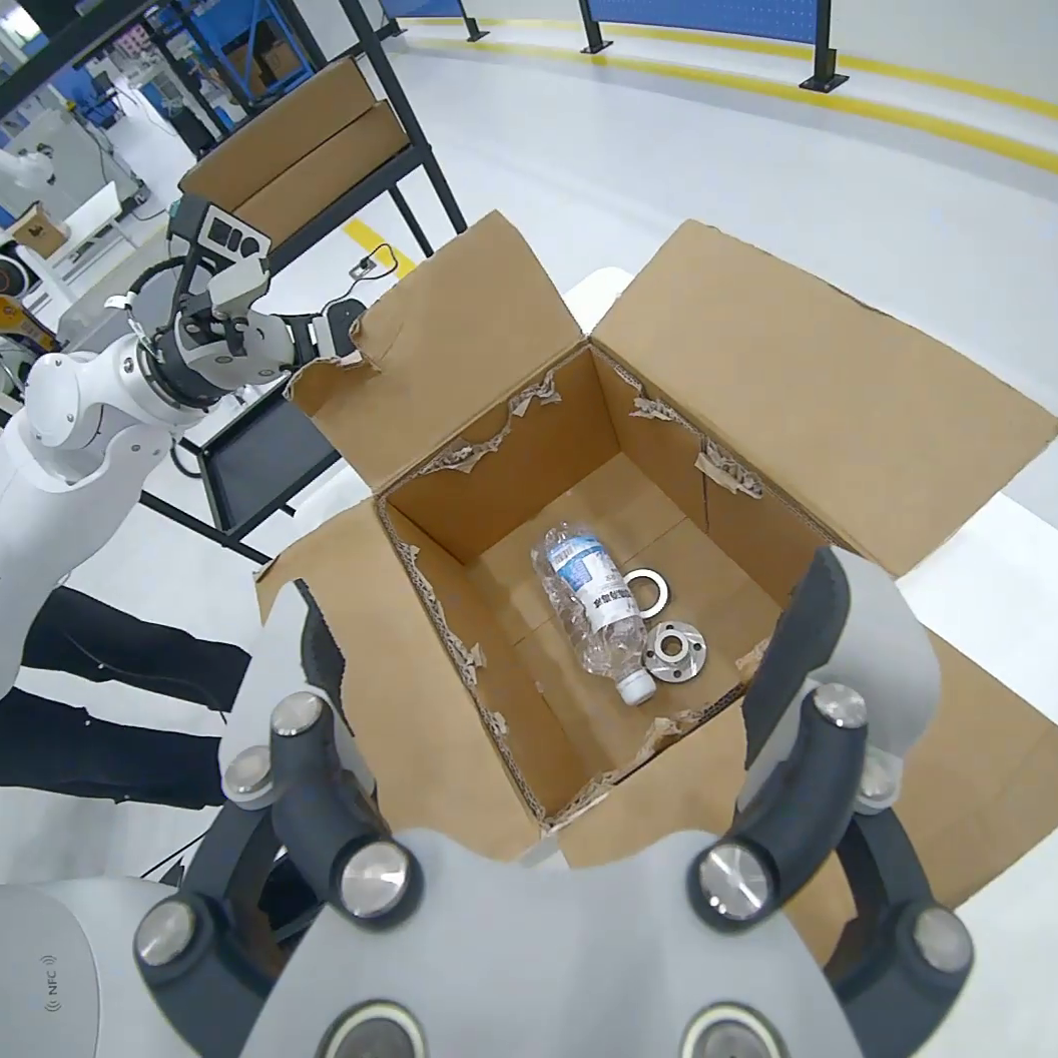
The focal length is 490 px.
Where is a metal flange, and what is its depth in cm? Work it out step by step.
Location: (676, 653)
Opposite edges: (647, 647), (705, 659)
Size in the image = √((705 − 647)² + (659 − 647)²) = 59 px
Real size ≈ 5.2 cm
Depth = focal length × real size ÷ size in the image = 490 × 5.2 ÷ 59 = 43.2 cm
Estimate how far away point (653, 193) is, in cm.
177.6
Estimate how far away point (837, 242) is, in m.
1.48
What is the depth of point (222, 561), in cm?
144.2
